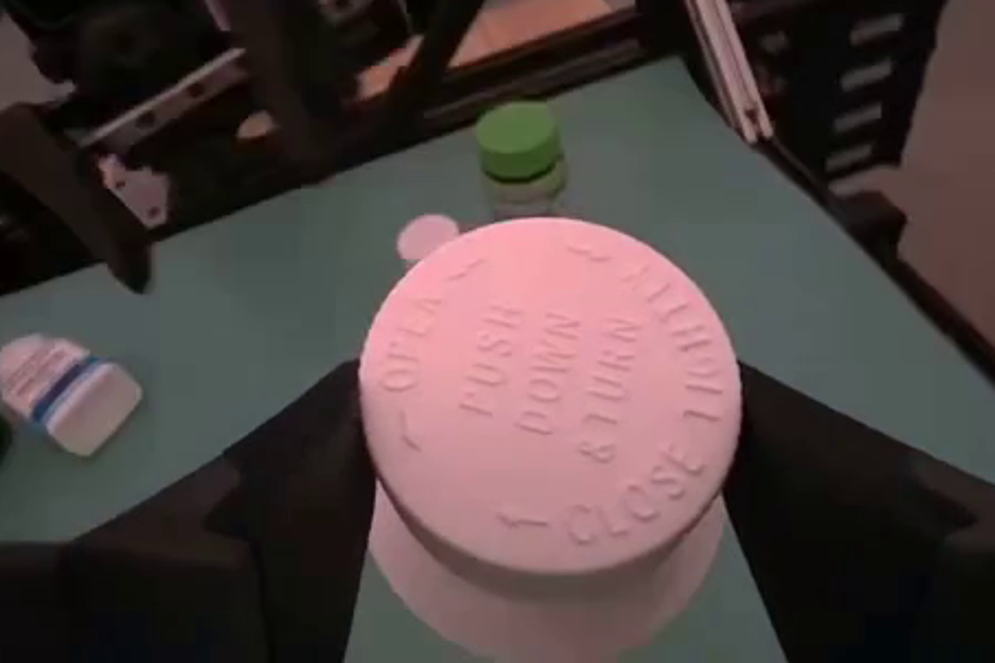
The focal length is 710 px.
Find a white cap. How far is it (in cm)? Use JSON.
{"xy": [548, 385], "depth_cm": 8.5}
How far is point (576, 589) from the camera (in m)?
0.077
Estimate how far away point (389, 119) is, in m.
0.521
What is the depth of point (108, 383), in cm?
39.9
